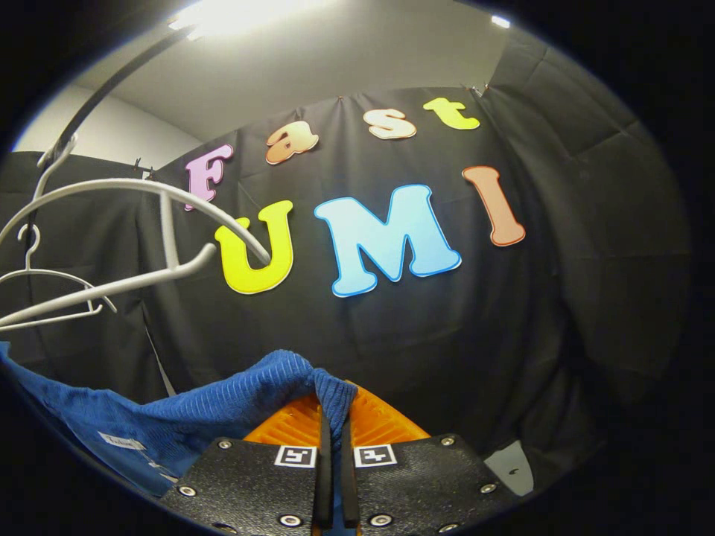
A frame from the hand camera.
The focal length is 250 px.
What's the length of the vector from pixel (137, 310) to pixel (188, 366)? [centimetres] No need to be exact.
Close to 35 cm.
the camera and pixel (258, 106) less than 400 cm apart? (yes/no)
Yes.
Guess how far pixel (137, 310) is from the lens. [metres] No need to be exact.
0.64 m from the camera.
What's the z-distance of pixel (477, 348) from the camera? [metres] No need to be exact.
The camera is 0.59 m from pixel (477, 348).
